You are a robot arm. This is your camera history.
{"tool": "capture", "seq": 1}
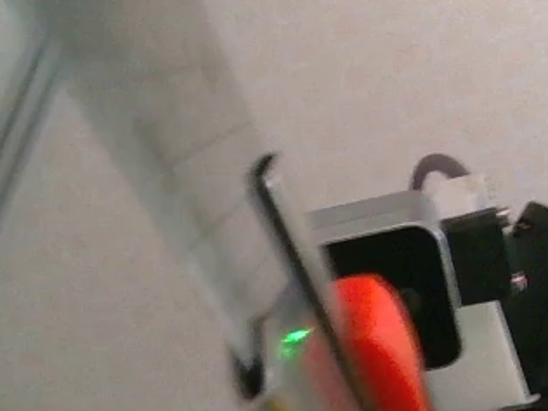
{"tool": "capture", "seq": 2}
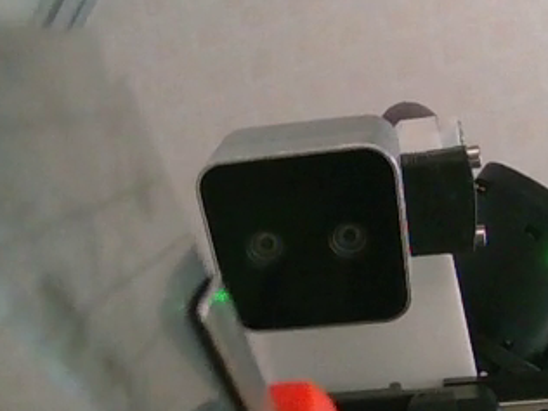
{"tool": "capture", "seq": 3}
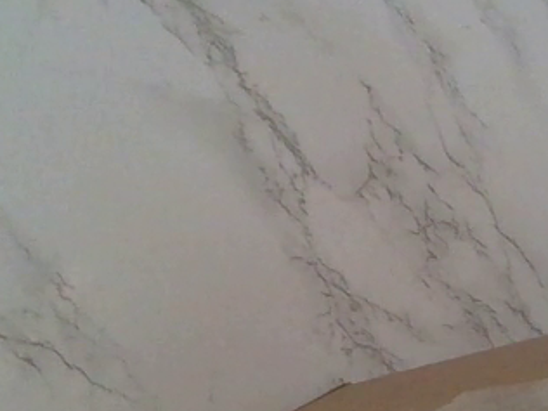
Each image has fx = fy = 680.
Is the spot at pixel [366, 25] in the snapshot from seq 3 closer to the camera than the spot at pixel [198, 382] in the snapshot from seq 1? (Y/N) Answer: Y.
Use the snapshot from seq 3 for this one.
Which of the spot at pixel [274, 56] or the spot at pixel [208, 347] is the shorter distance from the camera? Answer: The spot at pixel [208, 347].
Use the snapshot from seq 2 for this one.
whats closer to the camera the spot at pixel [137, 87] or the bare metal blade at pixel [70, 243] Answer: The bare metal blade at pixel [70, 243].
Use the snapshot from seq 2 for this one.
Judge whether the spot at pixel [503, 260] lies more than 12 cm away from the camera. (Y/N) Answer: Y.
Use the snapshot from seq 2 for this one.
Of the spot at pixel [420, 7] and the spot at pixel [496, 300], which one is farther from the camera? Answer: The spot at pixel [420, 7].
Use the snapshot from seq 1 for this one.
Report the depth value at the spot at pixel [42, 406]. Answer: ~80.6 cm.
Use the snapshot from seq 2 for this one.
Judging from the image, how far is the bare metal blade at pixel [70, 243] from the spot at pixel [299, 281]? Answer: ~10.0 cm.
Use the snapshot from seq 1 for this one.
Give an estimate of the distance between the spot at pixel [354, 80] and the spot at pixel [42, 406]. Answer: ~51.3 cm.
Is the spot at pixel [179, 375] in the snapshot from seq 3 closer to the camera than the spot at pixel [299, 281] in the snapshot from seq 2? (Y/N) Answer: N.
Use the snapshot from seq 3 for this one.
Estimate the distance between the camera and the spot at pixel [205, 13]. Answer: ~27.3 cm.
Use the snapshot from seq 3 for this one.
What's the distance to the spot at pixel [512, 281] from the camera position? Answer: ~29.2 cm.
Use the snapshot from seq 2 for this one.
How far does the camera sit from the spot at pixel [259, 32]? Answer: ~73.5 cm.
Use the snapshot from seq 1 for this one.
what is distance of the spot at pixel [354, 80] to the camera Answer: ~70.8 cm.
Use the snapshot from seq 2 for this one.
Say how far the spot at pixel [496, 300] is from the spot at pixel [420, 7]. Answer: ~53.8 cm.
